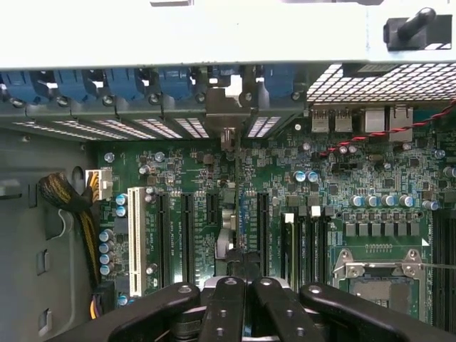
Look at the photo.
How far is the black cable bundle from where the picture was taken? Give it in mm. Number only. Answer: 164
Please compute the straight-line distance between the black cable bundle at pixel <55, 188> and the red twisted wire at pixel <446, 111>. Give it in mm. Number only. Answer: 276
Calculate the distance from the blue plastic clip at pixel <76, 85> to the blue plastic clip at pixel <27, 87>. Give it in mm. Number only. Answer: 19
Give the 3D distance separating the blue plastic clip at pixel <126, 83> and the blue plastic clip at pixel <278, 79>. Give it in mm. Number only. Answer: 59
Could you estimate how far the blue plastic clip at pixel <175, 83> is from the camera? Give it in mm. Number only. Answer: 108
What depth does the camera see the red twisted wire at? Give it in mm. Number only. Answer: 210
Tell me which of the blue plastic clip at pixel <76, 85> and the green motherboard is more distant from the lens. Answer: green motherboard
